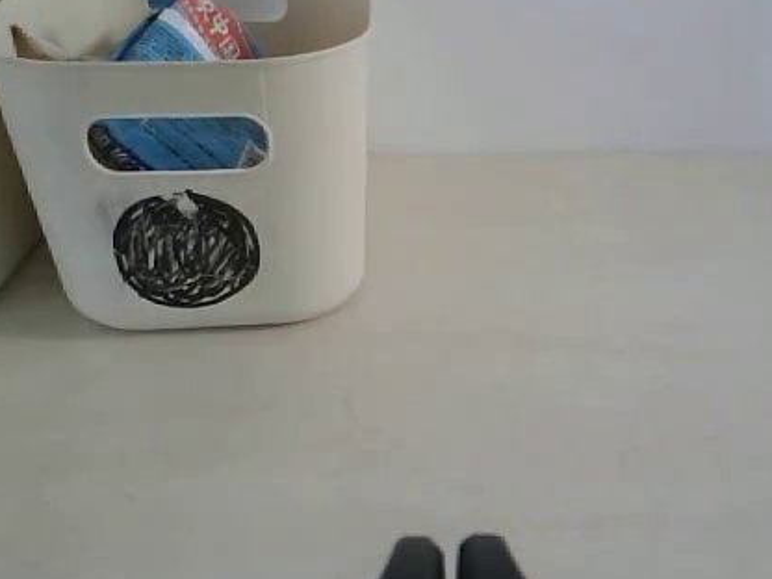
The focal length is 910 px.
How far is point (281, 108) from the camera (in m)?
0.399
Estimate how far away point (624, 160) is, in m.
0.664
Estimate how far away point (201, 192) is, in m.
0.419
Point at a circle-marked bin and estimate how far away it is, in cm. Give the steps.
Location: (262, 245)
Opposite edges: (13, 139), (366, 139)
Apparent size = 366 - 13 = 353 px
Real size ≈ 15.8 cm
Depth = focal length · real size / apparent size = 910 · 15.8 / 353 = 40.7 cm
